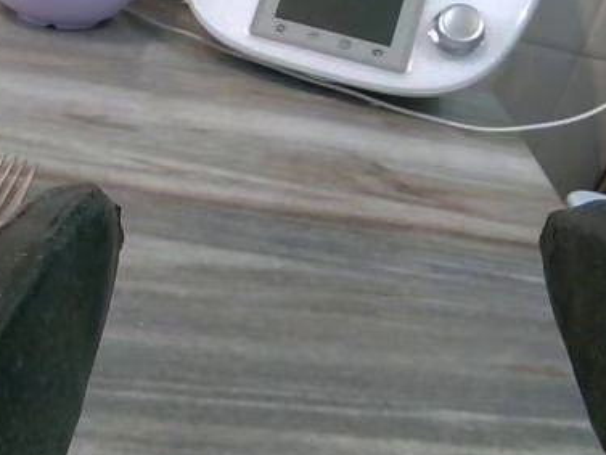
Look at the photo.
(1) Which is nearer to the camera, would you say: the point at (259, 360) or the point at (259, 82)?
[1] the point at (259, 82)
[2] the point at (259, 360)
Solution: 2
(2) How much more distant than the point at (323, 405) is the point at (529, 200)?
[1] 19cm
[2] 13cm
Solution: 1
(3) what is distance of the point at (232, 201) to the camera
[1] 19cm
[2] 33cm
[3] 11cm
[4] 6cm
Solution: 2
